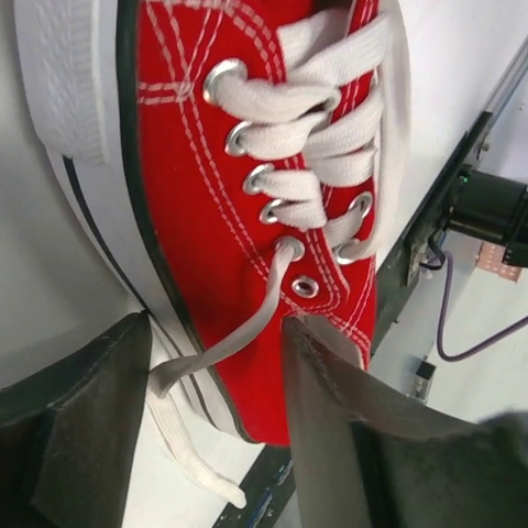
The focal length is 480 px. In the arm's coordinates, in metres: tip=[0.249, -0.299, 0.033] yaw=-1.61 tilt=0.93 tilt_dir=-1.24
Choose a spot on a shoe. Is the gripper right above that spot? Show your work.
Shoe: at (220, 107)
Where the gripper would land: (216, 322)
Error right in the picture ≈ -0.009 m
Error up in the picture ≈ 0.070 m
Picture right, in the arm's axes = (cos(yaw), sin(yaw)) = (cos(-1.61), sin(-1.61)) = (-0.039, -0.999)
Picture up, in the arm's axes = (-sin(yaw), cos(yaw)) = (0.999, -0.039)
Move = error right * picture right + error up * picture up = -0.009 * (-0.039, -0.999) + 0.070 * (0.999, -0.039) = (0.070, 0.006) m
New position = tip + move = (0.249, -0.299) + (0.070, 0.006) = (0.319, -0.293) m
Distance to move = sqrt(0.070^2 + 0.006^2) = 0.070 m
Lined up (within 0.02 m)? 0.070 >= 0.02, so no
